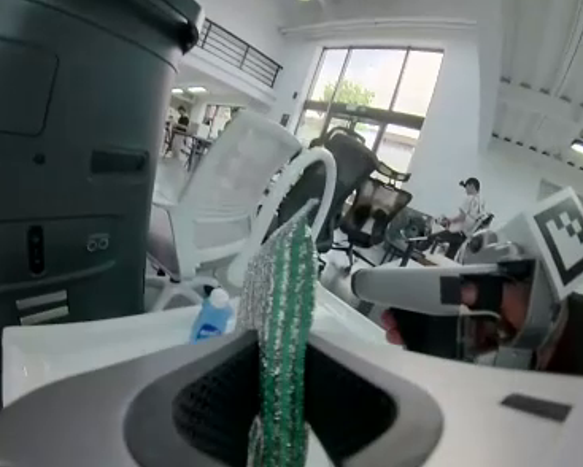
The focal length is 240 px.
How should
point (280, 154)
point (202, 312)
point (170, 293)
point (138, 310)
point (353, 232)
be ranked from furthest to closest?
point (353, 232) → point (170, 293) → point (280, 154) → point (138, 310) → point (202, 312)

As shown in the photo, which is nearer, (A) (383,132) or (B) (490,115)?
(B) (490,115)

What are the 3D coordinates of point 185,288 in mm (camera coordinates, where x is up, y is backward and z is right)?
(-264, -1056, -496)

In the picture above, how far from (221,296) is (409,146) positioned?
4833mm

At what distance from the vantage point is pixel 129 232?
0.458 metres

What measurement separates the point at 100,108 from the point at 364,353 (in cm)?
46.3

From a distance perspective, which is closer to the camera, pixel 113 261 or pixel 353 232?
pixel 113 261

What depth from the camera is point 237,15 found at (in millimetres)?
4123

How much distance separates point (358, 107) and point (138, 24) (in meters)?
5.348

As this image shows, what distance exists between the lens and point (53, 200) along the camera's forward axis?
0.912 feet

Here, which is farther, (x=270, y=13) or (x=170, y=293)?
(x=270, y=13)

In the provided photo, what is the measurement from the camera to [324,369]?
0.082 meters

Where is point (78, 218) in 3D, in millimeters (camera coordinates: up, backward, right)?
(21, -331, -371)

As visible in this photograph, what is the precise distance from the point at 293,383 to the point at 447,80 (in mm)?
5157

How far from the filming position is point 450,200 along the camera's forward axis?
366.6 centimetres

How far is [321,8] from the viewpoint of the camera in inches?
172.47

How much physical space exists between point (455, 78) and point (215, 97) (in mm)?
5396

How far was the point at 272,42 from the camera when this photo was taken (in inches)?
203.71

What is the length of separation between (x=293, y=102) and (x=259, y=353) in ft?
21.212

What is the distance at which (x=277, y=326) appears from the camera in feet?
0.301

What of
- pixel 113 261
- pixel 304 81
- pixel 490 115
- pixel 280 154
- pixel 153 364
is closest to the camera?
pixel 153 364

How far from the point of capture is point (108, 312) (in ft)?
1.520

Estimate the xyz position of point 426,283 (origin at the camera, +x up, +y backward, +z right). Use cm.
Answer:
(-3.5, -15.4, 9.2)
